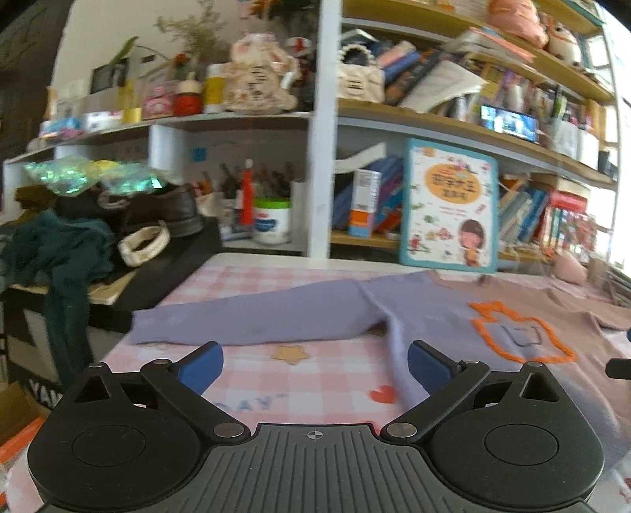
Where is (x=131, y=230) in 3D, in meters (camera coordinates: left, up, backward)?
(0.341, 0.077, -0.466)

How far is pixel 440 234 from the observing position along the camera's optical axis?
0.588 metres

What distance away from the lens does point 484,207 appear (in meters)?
0.588

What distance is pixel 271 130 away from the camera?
0.780 m

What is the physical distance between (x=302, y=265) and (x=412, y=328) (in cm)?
27.4

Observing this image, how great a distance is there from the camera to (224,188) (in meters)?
0.732

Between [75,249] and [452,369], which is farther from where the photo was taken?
[75,249]

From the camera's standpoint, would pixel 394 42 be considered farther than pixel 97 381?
Yes

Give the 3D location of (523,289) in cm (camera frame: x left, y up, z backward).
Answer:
(-40.4, -3.3, -47.1)

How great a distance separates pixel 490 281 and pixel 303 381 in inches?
16.81

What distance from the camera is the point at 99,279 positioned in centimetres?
36.4

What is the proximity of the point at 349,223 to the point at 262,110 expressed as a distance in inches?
12.02

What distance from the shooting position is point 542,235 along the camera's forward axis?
0.659 m

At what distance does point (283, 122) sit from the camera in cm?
66.1

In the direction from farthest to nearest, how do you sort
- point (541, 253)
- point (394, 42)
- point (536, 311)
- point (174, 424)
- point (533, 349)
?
point (541, 253) > point (394, 42) > point (536, 311) > point (533, 349) > point (174, 424)

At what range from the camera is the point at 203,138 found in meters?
0.796

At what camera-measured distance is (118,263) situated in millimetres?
399

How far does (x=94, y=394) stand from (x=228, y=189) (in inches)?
28.71

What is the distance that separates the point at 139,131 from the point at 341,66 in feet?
1.836

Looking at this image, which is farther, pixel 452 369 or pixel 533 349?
pixel 533 349

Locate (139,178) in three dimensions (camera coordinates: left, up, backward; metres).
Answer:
(0.299, 0.160, -0.418)

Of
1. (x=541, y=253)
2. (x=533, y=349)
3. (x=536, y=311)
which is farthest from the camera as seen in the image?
(x=541, y=253)

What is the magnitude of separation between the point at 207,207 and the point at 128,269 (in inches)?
11.44
